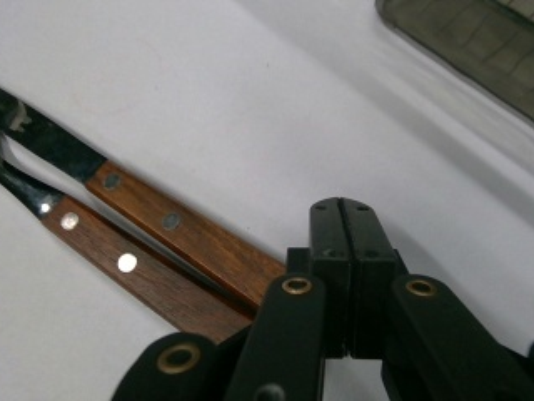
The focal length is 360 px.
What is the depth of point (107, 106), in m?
0.146
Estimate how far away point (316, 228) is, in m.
0.085
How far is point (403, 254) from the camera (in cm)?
11.2
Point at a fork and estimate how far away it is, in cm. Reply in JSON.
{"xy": [197, 311], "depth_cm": 10.3}
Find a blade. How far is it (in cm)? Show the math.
Location: (0, 109)
Edge pixels: (9, 136), (29, 107)
Apparent span = sqrt((29 - 9)^2 + (136 - 107)^2) = 35 px
Real span ≈ 1.4 cm
Distance from the camera = focal length * real span / apparent span = 360 * 1.4 / 35 = 14.4 cm
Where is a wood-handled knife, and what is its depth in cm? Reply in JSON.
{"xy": [227, 259], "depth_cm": 10.7}
